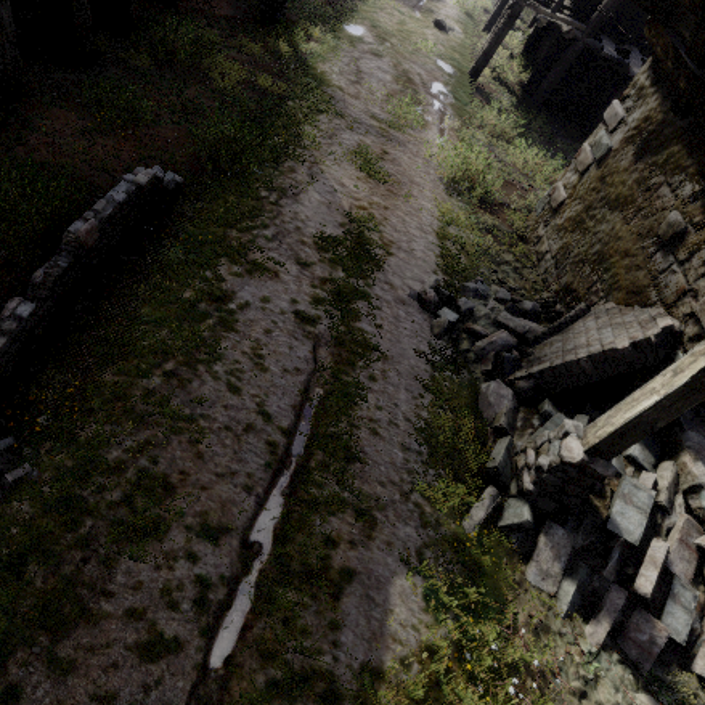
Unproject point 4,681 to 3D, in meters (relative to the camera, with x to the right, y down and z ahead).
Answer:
(-2.35, 2.21, 3.47)

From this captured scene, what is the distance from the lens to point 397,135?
12442 millimetres

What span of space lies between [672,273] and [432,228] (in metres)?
4.10

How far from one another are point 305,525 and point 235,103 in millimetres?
9253

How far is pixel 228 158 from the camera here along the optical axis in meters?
9.27

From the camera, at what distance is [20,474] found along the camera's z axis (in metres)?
4.36

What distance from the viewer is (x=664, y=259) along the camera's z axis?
7.40m

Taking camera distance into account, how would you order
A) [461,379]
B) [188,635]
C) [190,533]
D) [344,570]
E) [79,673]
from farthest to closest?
[461,379] > [344,570] > [190,533] > [188,635] > [79,673]

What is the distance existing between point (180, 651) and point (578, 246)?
29.0 feet

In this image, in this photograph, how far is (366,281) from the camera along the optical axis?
8.03 metres

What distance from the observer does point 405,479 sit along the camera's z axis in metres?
5.80

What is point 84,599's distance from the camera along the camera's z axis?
394 centimetres

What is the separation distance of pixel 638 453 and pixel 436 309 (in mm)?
3322

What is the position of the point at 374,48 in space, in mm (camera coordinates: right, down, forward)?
(707, -9770, 16159)

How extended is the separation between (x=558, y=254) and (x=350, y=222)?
422 centimetres

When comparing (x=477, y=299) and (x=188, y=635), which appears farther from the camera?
(x=477, y=299)

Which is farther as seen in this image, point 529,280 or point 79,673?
point 529,280

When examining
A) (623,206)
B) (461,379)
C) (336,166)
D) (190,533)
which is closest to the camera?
(190,533)

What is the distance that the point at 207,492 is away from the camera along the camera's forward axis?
4877 millimetres

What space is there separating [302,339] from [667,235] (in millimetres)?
5358

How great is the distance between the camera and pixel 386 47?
1669cm

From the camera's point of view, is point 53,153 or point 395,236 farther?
point 395,236

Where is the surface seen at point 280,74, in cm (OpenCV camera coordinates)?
(-182, -701, 1261)
